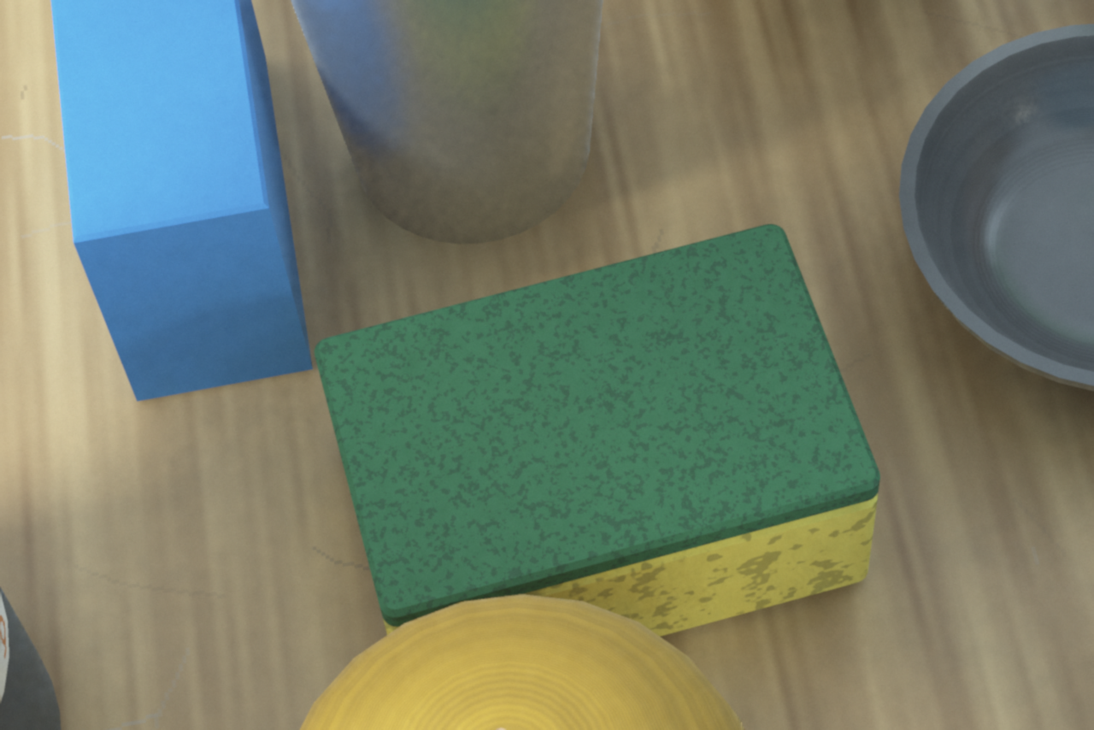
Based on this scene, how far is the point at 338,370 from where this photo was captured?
0.44 metres

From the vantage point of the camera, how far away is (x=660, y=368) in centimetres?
43.5

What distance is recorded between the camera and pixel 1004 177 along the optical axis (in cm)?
49.4

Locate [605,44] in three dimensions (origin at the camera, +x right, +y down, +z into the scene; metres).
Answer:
(0.013, -0.070, 0.524)

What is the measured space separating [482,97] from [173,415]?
93 mm

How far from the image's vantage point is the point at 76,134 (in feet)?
1.46

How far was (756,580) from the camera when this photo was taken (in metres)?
0.44

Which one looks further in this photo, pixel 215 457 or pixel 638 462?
pixel 215 457

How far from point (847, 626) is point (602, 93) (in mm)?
134

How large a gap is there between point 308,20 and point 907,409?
139mm

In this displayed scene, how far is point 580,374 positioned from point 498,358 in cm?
1.5

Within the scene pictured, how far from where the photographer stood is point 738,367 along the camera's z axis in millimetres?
434

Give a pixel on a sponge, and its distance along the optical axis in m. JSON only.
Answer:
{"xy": [609, 442], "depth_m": 0.428}

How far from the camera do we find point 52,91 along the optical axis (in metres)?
0.53

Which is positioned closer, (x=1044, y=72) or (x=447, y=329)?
(x=447, y=329)

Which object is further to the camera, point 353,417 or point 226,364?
point 226,364

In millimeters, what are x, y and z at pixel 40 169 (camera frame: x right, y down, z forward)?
(-108, -42, 515)

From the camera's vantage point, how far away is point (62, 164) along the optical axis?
1.692 feet
